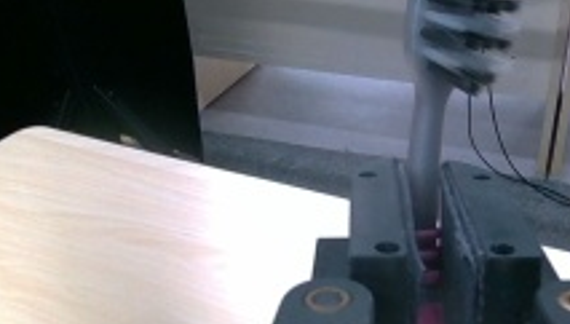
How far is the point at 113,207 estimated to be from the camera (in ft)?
1.82

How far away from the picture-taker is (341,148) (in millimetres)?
1871

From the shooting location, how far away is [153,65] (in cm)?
147.3

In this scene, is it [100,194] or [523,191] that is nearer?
[100,194]

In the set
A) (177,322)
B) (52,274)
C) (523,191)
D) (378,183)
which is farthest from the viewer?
(523,191)

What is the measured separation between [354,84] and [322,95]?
0.12m

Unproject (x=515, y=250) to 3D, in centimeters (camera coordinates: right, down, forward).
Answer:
(3.1, 1.2, 7.5)

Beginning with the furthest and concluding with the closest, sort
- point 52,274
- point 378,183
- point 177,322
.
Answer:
1. point 52,274
2. point 177,322
3. point 378,183

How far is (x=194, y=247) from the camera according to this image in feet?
1.62

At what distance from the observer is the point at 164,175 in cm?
58.9

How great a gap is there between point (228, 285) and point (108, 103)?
1.13 metres

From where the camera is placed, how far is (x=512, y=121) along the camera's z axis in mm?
1638

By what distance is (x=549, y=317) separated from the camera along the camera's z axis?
6.5 centimetres

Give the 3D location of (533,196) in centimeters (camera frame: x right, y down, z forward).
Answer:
(72.0, 10.0, 159.6)

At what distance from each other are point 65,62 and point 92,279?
1.05m

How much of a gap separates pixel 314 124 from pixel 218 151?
33.1 centimetres

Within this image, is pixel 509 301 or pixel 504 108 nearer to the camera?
pixel 509 301

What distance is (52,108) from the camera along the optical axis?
146.1cm

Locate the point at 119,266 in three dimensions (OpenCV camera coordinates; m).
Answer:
(-0.130, 0.084, 0.486)

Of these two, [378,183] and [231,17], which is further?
[231,17]

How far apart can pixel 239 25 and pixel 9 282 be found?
1457 mm

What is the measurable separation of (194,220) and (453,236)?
450 millimetres

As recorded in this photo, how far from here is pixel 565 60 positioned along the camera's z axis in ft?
4.62
